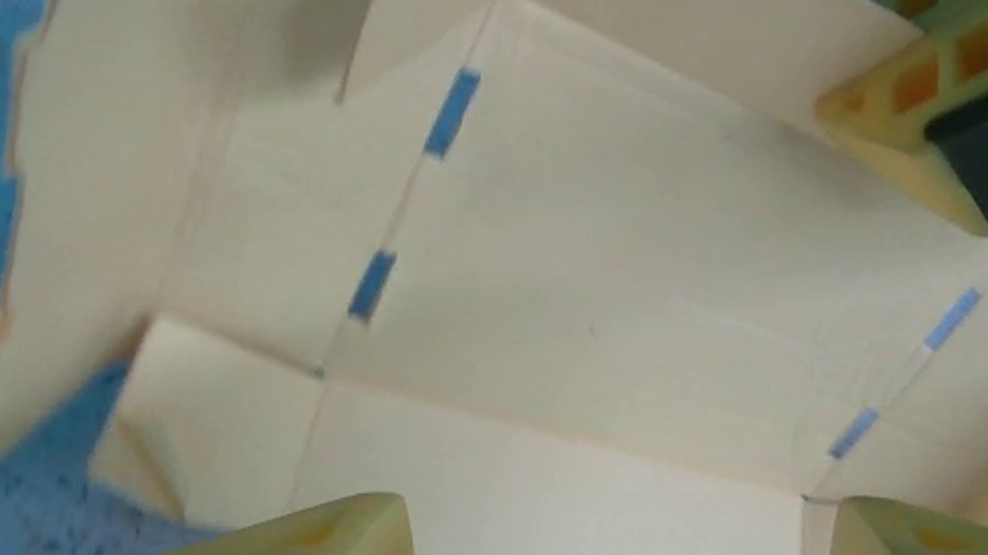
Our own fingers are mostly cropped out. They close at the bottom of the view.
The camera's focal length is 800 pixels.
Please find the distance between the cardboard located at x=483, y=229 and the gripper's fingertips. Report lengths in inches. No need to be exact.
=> 4 inches
